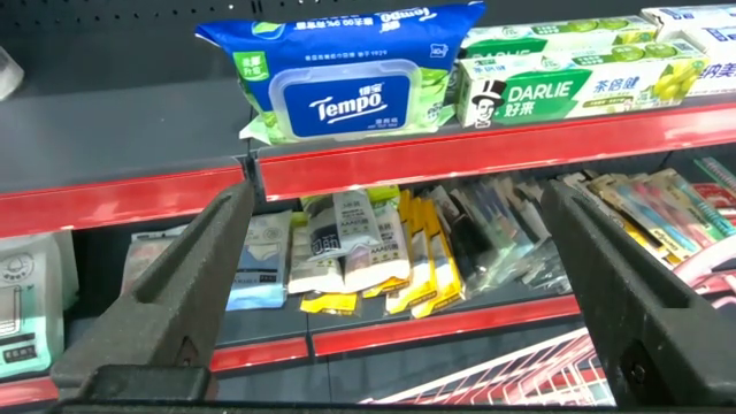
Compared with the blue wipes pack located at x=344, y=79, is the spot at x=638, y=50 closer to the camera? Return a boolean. False
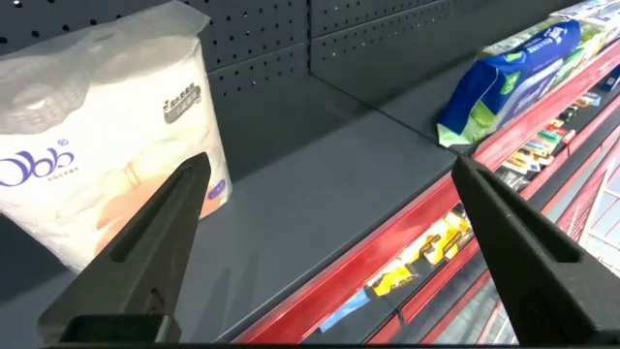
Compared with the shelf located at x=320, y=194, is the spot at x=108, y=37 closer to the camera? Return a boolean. True
